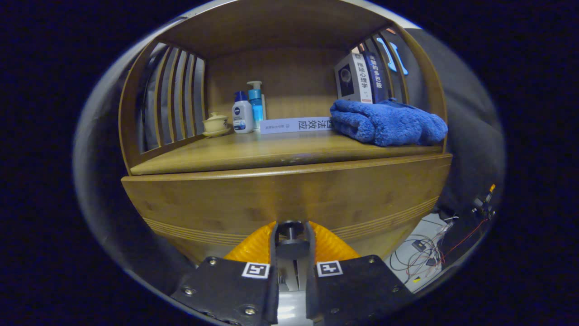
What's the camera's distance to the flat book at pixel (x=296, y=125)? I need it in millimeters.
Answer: 296 millimeters
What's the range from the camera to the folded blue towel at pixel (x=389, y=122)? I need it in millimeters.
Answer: 131 millimeters
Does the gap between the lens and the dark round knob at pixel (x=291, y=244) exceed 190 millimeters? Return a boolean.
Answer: False
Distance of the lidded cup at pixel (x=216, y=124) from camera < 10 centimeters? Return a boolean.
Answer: False
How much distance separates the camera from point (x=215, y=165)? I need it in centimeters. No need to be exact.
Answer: 13 centimeters
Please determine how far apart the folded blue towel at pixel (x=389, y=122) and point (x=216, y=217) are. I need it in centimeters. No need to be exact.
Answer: 22 centimeters
